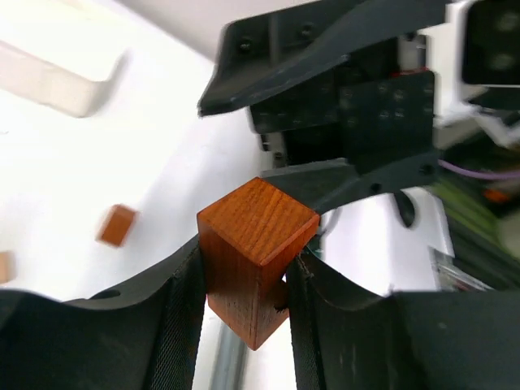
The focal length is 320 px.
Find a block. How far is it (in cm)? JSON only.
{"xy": [118, 223], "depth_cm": 40.7}
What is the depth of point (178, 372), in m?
0.087
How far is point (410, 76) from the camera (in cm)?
16.1
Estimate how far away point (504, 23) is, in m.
0.158
